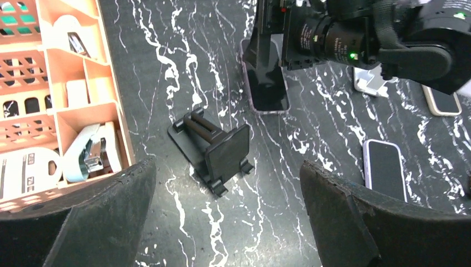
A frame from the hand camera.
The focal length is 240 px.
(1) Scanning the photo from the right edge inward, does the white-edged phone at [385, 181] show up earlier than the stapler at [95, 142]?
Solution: yes
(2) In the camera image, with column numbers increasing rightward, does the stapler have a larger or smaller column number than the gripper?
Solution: smaller
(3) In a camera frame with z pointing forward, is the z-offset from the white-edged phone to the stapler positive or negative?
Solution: negative
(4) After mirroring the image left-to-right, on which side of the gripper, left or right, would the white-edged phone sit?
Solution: left
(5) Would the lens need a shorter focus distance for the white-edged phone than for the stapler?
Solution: no
